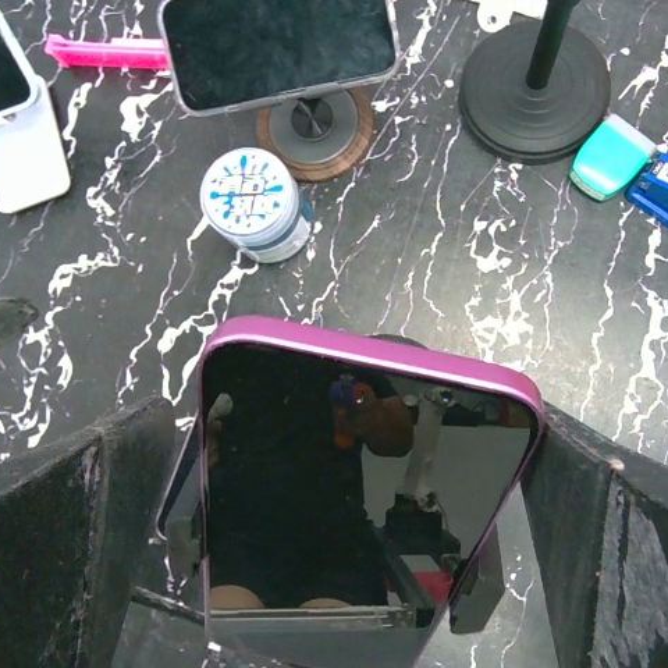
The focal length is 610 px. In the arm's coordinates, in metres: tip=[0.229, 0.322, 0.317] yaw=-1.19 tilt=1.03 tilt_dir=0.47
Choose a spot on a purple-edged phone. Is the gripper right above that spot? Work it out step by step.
Purple-edged phone: pixel (369, 439)
Going straight down, the gripper lands at: (340, 411)
Gap right in the image ≈ 0.010 m
Gap up in the image ≈ -0.006 m
Image right, in the arm's axes = (cos(yaw), sin(yaw)) = (cos(-1.19), sin(-1.19)) = (0.372, -0.928)
Image up, in the arm's axes = (-sin(yaw), cos(yaw)) = (0.928, 0.372)
Move = gap right × image right + gap up × image up = 0.010 × (0.372, -0.928) + (-0.006) × (0.928, 0.372) = (-0.002, -0.012) m
New position = tip + move = (0.229, 0.322) + (-0.002, -0.012) = (0.227, 0.310) m
Distance to move = √((-0.002)² + (-0.012)²) = 0.012 m
Lined up (within 0.02 m)? 0.012 < 0.02, so yes
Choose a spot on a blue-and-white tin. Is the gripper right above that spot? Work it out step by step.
Blue-and-white tin: pixel (255, 208)
Going straight down, the gripper lands at: (340, 411)
Gap right in the image ≈ -0.101 m
Gap up in the image ≈ 0.143 m
Image right, in the arm's axes = (cos(yaw), sin(yaw)) = (cos(-1.19), sin(-1.19)) = (0.372, -0.928)
Image up, in the arm's axes = (-sin(yaw), cos(yaw)) = (0.928, 0.372)
Move = gap right × image right + gap up × image up = -0.101 × (0.372, -0.928) + 0.143 × (0.928, 0.372) = (0.095, 0.147) m
New position = tip + move = (0.229, 0.322) + (0.095, 0.147) = (0.324, 0.469) m
Distance to move = √(0.095² + 0.147²) = 0.175 m
Lined up (within 0.02 m)? 0.175 ≥ 0.02, so no
